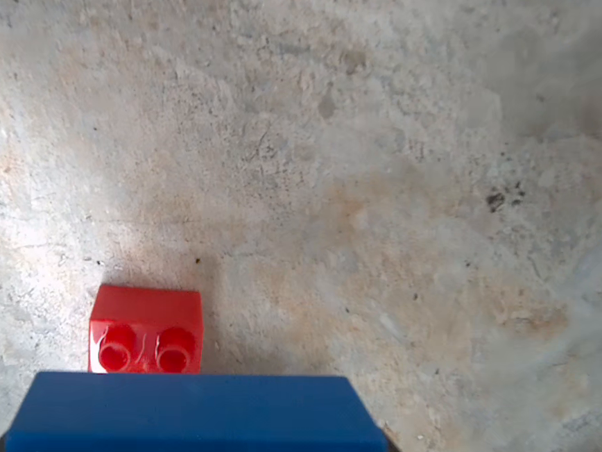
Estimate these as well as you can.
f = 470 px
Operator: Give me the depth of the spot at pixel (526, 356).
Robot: Somewhere near 0.187 metres.
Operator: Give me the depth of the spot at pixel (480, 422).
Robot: Somewhere near 0.191 metres.
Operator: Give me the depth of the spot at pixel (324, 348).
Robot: Somewhere near 0.168 metres.
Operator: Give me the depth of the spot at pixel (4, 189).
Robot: Somewhere near 0.123 metres.
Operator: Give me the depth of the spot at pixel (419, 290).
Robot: Somewhere near 0.169 metres.
